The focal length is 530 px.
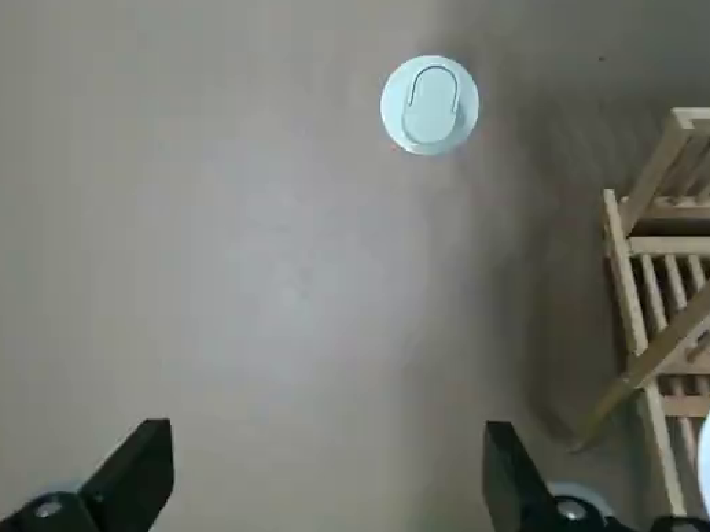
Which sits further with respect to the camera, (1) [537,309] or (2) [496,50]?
(1) [537,309]

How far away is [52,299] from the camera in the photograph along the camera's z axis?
24.54 inches

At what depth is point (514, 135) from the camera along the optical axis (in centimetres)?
53.5

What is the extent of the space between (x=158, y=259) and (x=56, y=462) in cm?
31.5

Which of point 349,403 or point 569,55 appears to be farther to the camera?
point 349,403

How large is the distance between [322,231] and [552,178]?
24.7 cm

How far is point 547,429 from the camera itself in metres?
0.62

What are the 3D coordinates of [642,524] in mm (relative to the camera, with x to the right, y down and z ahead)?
(342, 309, 632)

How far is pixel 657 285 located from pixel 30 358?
2.302 feet

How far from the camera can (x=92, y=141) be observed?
57.0cm

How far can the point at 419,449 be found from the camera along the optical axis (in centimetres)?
63.8

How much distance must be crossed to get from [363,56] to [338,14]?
4.7cm

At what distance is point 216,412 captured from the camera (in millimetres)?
646

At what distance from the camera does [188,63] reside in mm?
541

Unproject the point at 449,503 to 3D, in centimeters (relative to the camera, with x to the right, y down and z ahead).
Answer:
(11.6, 29.1, 65.2)

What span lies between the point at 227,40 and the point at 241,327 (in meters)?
0.31

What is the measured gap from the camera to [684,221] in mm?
518

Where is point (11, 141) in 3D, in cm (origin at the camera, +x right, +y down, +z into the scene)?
(-37.4, -13.6, 57.7)

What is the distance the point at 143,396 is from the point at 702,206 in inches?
25.28

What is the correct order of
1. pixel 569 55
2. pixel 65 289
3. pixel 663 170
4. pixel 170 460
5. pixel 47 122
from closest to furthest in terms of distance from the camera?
pixel 170 460
pixel 663 170
pixel 569 55
pixel 47 122
pixel 65 289

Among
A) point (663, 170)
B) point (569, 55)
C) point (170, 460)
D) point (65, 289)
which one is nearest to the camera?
point (170, 460)

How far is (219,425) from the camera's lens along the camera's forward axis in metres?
0.65

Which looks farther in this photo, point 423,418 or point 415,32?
point 423,418
